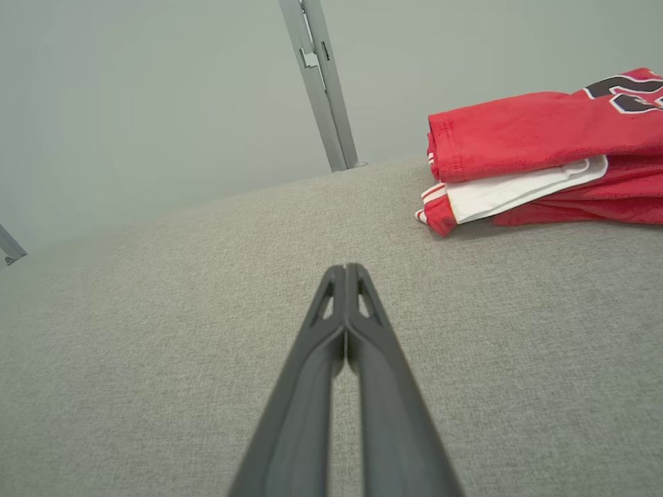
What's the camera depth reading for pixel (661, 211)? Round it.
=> 22 cm
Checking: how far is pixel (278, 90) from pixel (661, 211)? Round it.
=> 65 cm
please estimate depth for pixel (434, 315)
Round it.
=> 22 cm
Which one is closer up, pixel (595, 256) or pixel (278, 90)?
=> pixel (595, 256)
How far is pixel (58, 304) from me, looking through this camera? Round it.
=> 37 cm
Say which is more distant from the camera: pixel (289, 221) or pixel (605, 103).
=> pixel (289, 221)
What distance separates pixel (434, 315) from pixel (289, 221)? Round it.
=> 20 cm
